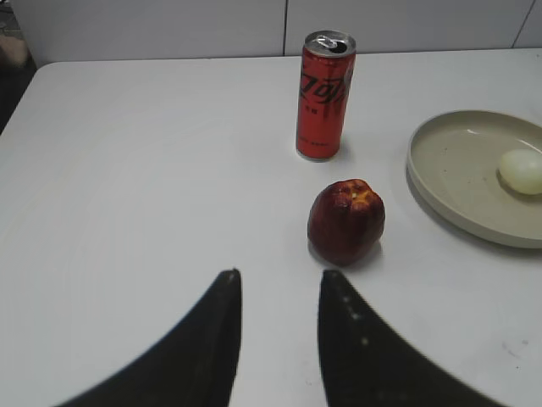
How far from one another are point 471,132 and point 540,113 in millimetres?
125

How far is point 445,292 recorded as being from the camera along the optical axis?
0.363 metres

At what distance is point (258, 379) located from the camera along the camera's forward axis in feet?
1.043

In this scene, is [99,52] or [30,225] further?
[99,52]

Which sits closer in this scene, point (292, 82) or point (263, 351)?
point (263, 351)

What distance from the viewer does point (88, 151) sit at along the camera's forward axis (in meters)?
0.503

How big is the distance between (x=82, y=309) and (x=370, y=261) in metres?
0.258

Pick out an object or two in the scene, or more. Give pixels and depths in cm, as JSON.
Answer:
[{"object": "tall red soda can", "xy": [323, 95], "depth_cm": 42.9}, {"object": "dark red apple", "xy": [346, 222], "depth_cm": 34.1}]

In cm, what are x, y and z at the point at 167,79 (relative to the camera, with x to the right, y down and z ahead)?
(-15.3, -16.3, 61.6)

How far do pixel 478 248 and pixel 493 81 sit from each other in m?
0.329

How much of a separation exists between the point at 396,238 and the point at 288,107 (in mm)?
247

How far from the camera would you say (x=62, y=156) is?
1.634 feet

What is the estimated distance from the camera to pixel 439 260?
0.386 metres

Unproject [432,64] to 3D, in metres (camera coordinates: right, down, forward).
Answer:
(0.249, -0.194, 0.649)

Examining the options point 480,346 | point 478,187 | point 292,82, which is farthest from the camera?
point 292,82

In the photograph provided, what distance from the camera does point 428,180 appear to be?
453mm

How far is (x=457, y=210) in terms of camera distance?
15.72 inches

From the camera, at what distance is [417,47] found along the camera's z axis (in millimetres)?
678
